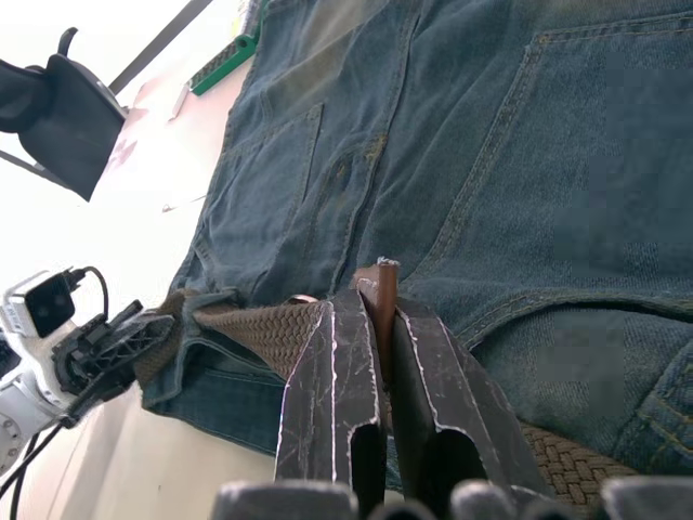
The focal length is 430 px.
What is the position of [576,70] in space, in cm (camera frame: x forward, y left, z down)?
(20.9, -11.3, -9.5)

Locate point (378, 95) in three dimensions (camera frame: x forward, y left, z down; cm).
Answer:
(30.4, -2.2, -11.8)

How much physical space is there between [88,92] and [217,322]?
948mm

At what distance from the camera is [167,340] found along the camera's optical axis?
0.320 metres

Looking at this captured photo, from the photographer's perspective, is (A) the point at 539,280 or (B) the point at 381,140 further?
(B) the point at 381,140

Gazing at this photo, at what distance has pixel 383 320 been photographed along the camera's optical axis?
8.3 cm

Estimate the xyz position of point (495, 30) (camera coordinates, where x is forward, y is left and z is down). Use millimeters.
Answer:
(250, -87, -137)

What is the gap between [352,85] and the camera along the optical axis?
0.331 m

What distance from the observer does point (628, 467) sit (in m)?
0.126

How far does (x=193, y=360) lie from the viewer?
1.021 feet

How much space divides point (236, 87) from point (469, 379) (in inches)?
21.87

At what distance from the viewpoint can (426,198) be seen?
0.240 m

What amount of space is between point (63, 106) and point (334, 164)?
1.021m

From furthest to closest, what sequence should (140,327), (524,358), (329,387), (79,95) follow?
(79,95) → (140,327) → (524,358) → (329,387)

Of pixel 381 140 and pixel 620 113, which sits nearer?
pixel 620 113

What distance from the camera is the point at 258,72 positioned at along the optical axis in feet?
1.630

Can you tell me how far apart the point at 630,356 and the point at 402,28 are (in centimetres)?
26.7

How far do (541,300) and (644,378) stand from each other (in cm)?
4.3

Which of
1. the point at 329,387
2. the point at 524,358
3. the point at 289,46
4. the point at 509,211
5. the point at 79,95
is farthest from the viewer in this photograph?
the point at 79,95

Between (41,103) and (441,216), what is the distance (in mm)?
1163

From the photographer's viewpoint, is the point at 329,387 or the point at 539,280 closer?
the point at 329,387

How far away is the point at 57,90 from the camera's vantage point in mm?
970

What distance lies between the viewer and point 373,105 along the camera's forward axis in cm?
30.5
